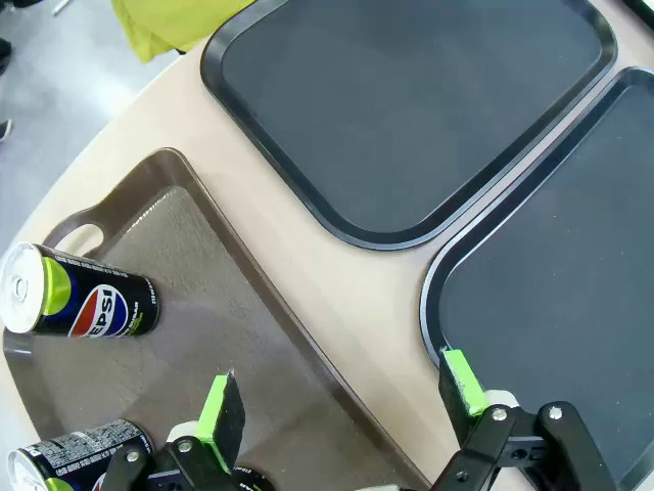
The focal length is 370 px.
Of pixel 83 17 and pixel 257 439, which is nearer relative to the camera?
pixel 257 439

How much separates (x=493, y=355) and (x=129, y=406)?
0.918 feet

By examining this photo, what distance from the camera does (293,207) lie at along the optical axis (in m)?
0.260

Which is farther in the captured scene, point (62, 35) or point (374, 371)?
point (62, 35)

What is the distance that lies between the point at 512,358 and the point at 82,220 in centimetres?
34.6

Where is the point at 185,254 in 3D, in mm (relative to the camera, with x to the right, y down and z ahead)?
(-106, 3, 265)

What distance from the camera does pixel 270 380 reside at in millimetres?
242

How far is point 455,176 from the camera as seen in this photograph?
243 millimetres

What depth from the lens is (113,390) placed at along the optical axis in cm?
25.9

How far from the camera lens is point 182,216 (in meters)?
0.270

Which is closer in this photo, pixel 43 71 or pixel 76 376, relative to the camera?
pixel 76 376

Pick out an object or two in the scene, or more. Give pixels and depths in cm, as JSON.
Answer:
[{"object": "brown tray", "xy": [216, 297], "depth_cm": 25.6}, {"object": "bare table", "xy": [337, 297], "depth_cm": 24.6}]

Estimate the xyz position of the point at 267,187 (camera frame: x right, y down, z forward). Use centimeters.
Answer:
(-4.3, -4.6, 26.5)

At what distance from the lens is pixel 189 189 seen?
27.2 centimetres

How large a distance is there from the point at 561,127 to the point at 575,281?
11.9 centimetres

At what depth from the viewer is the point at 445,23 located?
26.0 cm

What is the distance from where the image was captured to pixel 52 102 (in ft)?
3.903

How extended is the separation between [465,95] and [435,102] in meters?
0.025
